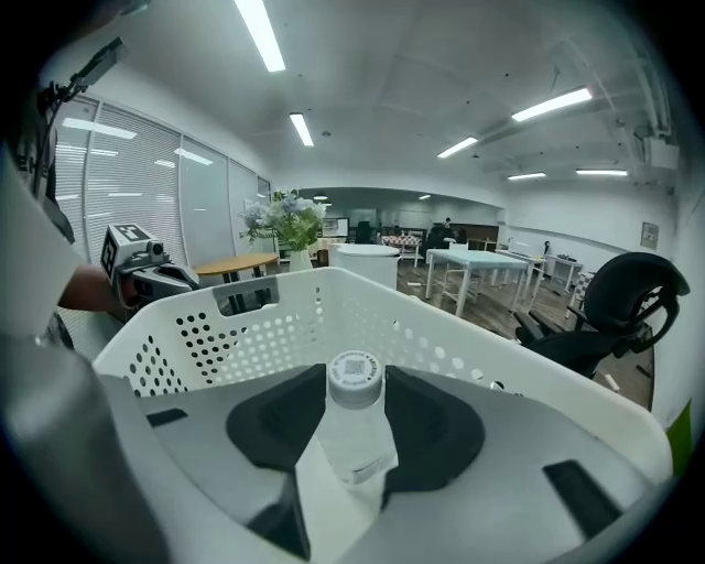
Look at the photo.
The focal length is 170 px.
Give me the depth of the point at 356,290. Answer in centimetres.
Roughly 20.8 cm.
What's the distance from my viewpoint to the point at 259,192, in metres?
Roughly 3.427 m.
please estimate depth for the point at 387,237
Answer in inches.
Roughly 160.1 in.
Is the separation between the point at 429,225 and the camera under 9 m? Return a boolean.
True
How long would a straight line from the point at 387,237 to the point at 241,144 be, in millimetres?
Roughly 3833 mm.
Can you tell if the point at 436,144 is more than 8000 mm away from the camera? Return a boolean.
False
